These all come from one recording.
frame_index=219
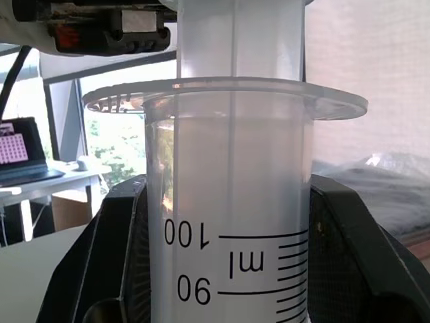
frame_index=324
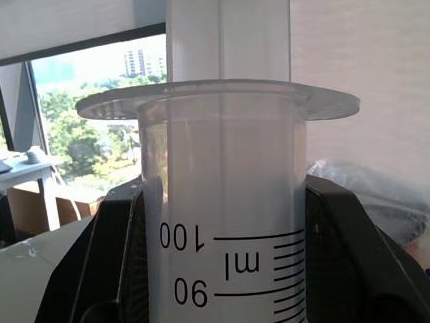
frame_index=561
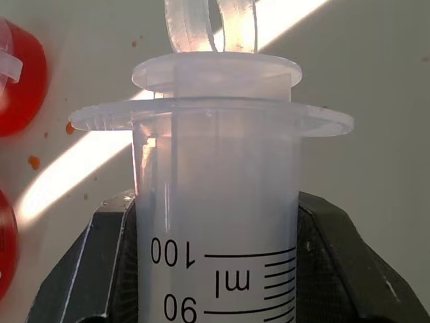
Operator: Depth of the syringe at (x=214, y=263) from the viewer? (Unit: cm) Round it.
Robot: 7
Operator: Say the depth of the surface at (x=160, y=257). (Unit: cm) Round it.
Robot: 8
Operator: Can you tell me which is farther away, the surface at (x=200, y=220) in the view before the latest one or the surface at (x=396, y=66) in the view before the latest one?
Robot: surface at (x=396, y=66) in the view before the latest one
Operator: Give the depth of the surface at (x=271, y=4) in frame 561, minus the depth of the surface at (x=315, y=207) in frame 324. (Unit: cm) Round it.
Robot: 9
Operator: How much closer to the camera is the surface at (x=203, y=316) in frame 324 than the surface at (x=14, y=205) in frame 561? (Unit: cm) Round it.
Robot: 14
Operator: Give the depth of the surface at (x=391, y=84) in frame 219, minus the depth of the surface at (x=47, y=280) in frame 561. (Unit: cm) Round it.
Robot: 78
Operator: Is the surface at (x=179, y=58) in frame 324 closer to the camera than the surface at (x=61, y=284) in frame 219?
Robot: no
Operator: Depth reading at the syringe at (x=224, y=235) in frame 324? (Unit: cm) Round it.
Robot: 8
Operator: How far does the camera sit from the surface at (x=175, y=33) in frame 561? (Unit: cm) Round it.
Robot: 8
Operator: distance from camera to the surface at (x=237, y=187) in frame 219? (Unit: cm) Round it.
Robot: 7
